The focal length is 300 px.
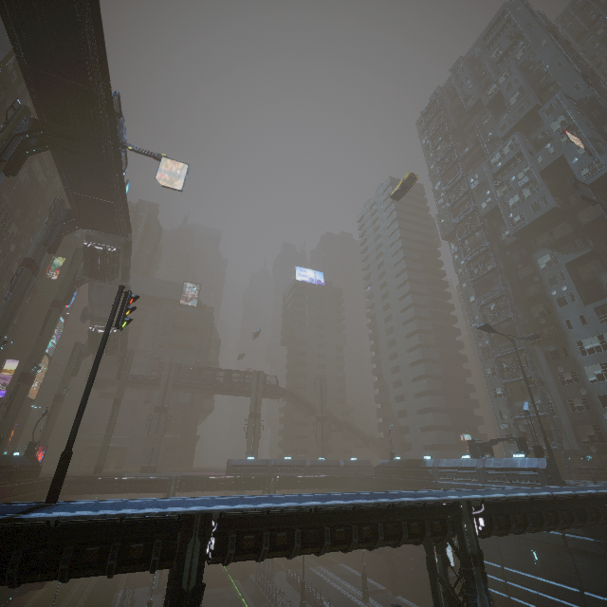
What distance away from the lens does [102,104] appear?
2395 cm

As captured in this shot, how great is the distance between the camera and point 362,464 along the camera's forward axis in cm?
5031

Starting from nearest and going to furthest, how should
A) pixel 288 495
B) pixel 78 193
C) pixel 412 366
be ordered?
pixel 288 495
pixel 78 193
pixel 412 366

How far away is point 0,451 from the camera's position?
3058 cm

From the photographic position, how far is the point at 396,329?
220 feet

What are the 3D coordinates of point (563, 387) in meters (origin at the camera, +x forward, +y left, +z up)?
(36.06, -30.93, -9.97)

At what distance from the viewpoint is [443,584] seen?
52.3ft

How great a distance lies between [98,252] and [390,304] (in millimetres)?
57771

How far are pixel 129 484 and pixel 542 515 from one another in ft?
140

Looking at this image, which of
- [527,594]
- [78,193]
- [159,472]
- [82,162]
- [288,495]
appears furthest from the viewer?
[159,472]

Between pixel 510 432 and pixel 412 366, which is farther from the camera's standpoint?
pixel 412 366

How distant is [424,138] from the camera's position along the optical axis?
2771 inches

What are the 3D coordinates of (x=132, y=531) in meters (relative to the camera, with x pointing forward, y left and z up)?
(10.50, 5.92, -7.89)

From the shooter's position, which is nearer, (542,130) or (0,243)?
(0,243)

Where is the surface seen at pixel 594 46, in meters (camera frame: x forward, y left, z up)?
(61.62, -59.03, 52.09)

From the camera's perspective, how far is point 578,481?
3027 cm

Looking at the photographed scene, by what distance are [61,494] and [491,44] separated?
9842 centimetres

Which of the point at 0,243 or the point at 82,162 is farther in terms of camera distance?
the point at 0,243

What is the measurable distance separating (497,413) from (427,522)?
35835 mm

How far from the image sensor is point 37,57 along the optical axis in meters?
20.8

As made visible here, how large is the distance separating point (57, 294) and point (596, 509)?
54.1 metres

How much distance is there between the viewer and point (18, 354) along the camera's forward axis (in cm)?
4388

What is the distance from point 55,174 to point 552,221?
229 ft
